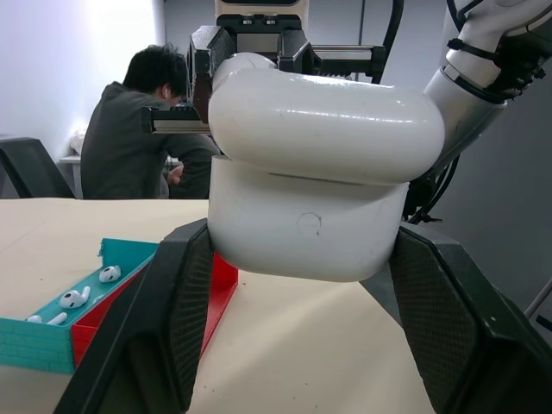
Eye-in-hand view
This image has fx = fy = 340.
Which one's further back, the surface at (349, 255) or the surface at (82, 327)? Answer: the surface at (82, 327)
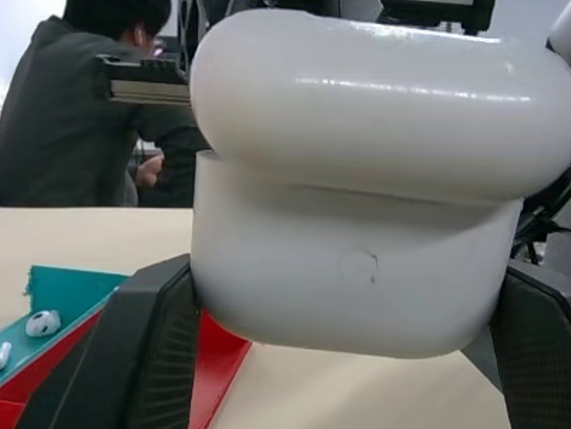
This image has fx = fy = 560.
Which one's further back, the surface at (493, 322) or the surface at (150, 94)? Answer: the surface at (150, 94)
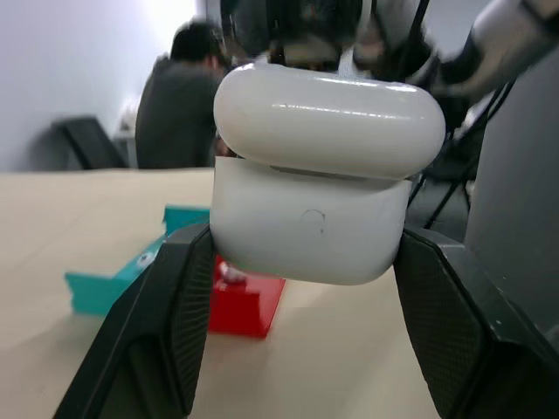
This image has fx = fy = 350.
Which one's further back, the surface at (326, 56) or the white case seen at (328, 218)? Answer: the surface at (326, 56)
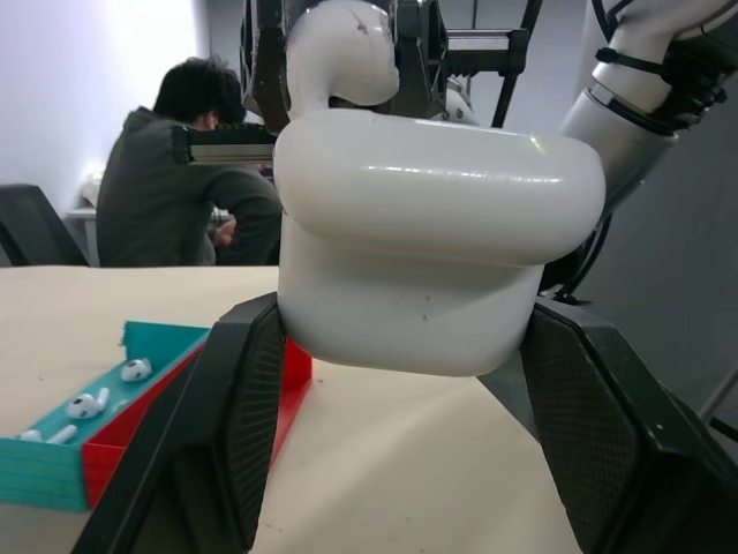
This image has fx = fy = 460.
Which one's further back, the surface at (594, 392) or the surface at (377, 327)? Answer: the surface at (377, 327)
